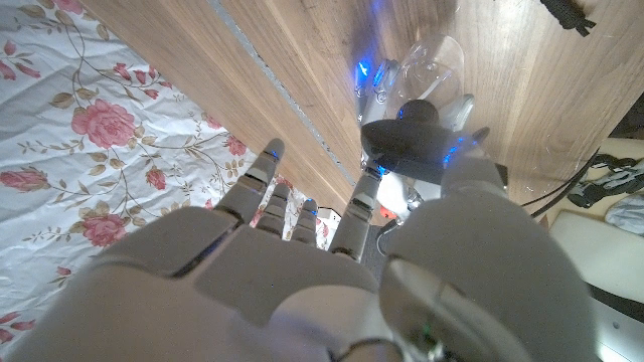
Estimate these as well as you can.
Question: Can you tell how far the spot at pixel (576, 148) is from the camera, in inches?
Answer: 14 inches

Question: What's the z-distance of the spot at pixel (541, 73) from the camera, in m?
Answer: 0.27 metres

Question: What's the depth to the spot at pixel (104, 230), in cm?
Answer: 41 centimetres

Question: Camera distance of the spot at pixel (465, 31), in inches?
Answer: 10 inches

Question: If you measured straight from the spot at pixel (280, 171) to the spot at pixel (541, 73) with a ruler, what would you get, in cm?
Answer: 63 centimetres

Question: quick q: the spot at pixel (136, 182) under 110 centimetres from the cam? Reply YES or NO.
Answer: YES

